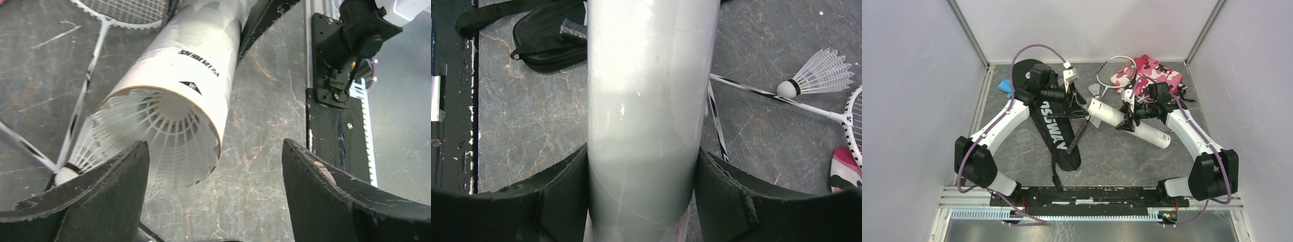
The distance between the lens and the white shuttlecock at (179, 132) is 0.189 m.
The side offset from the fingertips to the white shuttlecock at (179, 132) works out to 0.022 m to the left.
